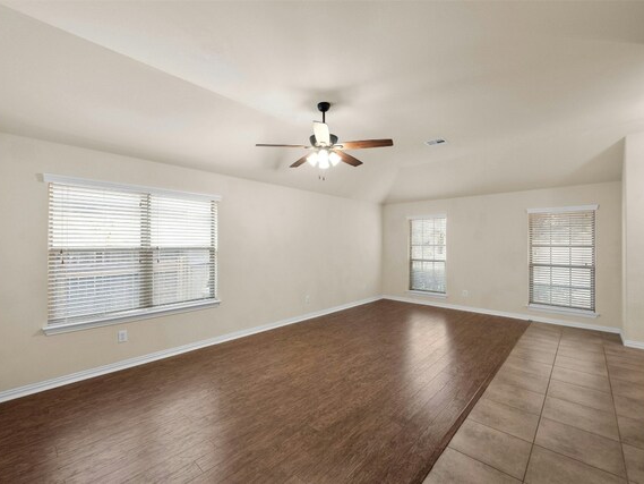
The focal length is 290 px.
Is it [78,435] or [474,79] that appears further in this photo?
[474,79]

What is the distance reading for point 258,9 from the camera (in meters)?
1.83

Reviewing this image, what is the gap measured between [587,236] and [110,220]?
23.8ft

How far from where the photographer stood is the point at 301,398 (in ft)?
9.16

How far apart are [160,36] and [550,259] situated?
21.8 ft

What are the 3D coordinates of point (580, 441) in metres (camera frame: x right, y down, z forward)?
(1.89, 1.47, 2.24)

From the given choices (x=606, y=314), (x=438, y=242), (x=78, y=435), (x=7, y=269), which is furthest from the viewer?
(x=438, y=242)

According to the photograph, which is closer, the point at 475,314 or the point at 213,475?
the point at 213,475

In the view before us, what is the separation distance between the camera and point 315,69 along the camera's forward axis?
2.46 metres

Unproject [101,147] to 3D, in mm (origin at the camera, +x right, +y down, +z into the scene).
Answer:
(-2432, -1033, 3133)

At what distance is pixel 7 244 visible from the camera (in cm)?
265

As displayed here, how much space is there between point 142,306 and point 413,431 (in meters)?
3.26

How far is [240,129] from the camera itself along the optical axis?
11.5 ft

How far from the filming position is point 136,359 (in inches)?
136

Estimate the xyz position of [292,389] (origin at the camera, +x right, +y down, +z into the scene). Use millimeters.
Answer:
(-302, 1487, 2956)

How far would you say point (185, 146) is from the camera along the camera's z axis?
3.53 m

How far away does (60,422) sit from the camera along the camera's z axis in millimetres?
2331

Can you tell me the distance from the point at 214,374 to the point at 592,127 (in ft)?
18.4

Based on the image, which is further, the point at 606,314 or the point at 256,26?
the point at 606,314

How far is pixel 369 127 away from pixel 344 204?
2.85 m

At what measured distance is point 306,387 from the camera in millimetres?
3009

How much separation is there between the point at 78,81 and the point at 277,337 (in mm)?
3813

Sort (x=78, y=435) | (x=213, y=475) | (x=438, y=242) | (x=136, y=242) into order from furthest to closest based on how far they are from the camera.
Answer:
(x=438, y=242), (x=136, y=242), (x=78, y=435), (x=213, y=475)
